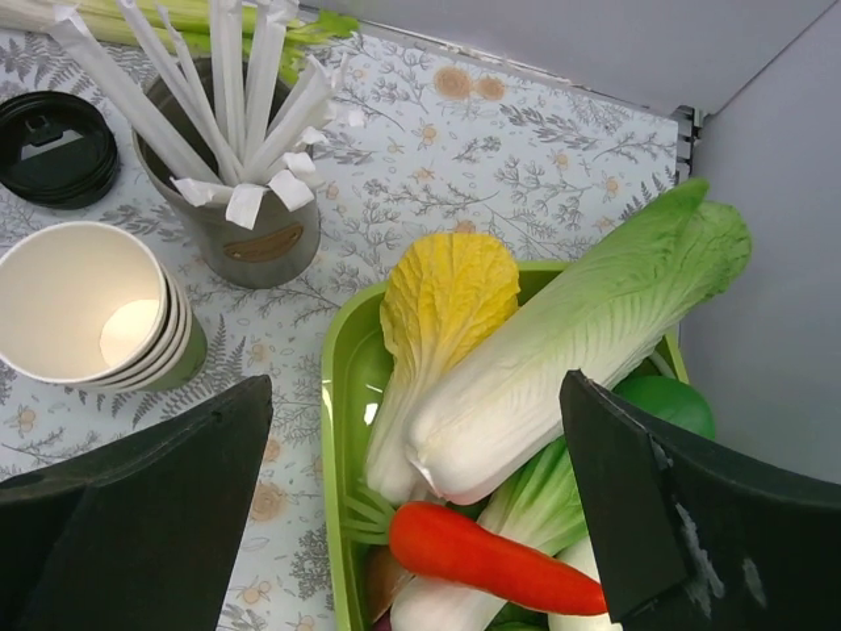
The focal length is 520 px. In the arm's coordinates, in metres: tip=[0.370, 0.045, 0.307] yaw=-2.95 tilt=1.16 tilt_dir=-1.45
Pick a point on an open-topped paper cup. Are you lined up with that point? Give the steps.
Open-topped paper cup: at (83, 285)
Going straight down, the gripper lands at: (371, 437)
Gap right in the picture ≈ -0.188 m
Gap up in the picture ≈ 0.088 m
Picture right, in the arm's axes = (cos(yaw), sin(yaw)) = (cos(-2.95), sin(-2.95)) = (-0.982, -0.190)
Picture up, in the arm's axes = (-sin(yaw), cos(yaw)) = (0.190, -0.982)
Move = gap right · picture right + gap up · picture up = -0.188 · (-0.982, -0.190) + 0.088 · (0.190, -0.982) = (0.201, -0.051) m
Target = tip + move = (0.370, 0.045) + (0.201, -0.051) = (0.571, -0.006) m
Distance to move = √(0.201² + (-0.051)²) = 0.207 m
Lined up (within 0.02 m)? 0.207 ≥ 0.02, so no
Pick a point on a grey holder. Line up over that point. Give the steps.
Grey holder: at (264, 257)
Going straight down, the gripper lands at: (371, 437)
Gap right in the picture ≈ -0.083 m
Gap up in the picture ≈ 0.128 m
Picture right, in the arm's axes = (cos(yaw), sin(yaw)) = (cos(-2.95), sin(-2.95)) = (-0.982, -0.190)
Picture up, in the arm's axes = (-sin(yaw), cos(yaw)) = (0.190, -0.982)
Move = gap right · picture right + gap up · picture up = -0.083 · (-0.982, -0.190) + 0.128 · (0.190, -0.982) = (0.106, -0.110) m
Target = tip + move = (0.370, 0.045) + (0.106, -0.110) = (0.476, -0.065) m
Distance to move = √(0.106² + (-0.110)²) = 0.153 m
Lined up before the move (within 0.02 m)? 0.153 ≥ 0.02, so no
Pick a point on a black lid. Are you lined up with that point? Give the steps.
Black lid: at (59, 158)
Going straight down, the gripper lands at: (371, 437)
Gap right in the picture ≈ -0.260 m
Gap up in the picture ≈ 0.221 m
Picture right, in the arm's axes = (cos(yaw), sin(yaw)) = (cos(-2.95), sin(-2.95)) = (-0.982, -0.190)
Picture up, in the arm's axes = (-sin(yaw), cos(yaw)) = (0.190, -0.982)
Move = gap right · picture right + gap up · picture up = -0.260 · (-0.982, -0.190) + 0.221 · (0.190, -0.982) = (0.297, -0.168) m
Target = tip + move = (0.370, 0.045) + (0.297, -0.168) = (0.667, -0.123) m
Distance to move = √(0.297² + (-0.168)²) = 0.341 m
Lined up (within 0.02 m)? 0.341 ≥ 0.02, so no
